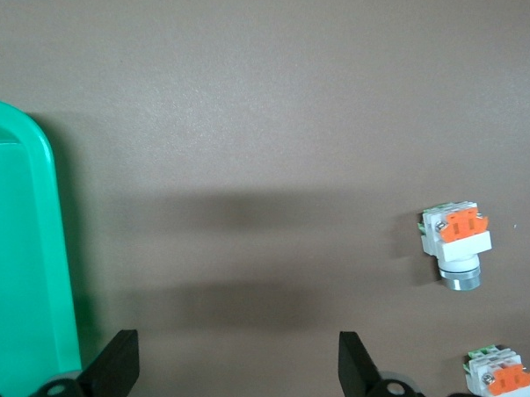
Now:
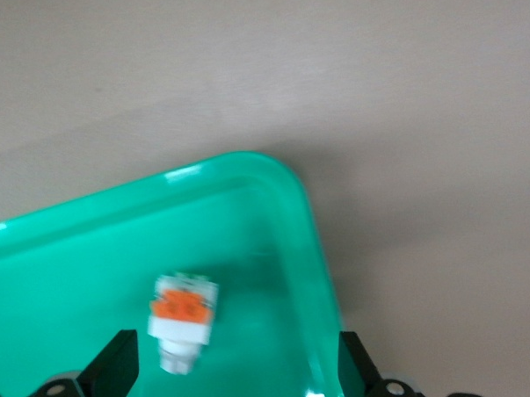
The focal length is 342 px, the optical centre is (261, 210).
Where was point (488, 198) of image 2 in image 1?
[250, 213]
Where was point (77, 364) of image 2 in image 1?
out of view
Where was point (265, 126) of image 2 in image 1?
[52, 96]
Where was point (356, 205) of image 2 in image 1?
[127, 191]
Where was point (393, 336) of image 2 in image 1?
[146, 327]
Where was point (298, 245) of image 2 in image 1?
[39, 206]
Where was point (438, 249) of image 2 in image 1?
[199, 250]
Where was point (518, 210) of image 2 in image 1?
[275, 230]
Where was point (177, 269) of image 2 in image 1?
out of view
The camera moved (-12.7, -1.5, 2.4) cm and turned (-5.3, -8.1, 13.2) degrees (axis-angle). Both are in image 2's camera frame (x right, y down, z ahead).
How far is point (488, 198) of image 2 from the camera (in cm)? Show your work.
In image 1: (250, 213)
Lens distortion: small
Corrected for the turn = (250, 213) rotated by (5.3, 8.1, -13.2) degrees = (295, 178)
Disparity in x = 295 - 488 = -193 px
Pixels from centre = 295 - 261 = 34 px
Depth = (focal length * move right - pixels from centre * move ahead) / disparity = (342 * (-12.7) - 34 * 2.4) / (-193) = (-4343.4 - 81.6) / (-193) = -4425 / (-193) = 22.9 cm
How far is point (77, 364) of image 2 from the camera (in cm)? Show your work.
In image 1: out of view, so can't triangulate
Depth ~ 25.1 cm
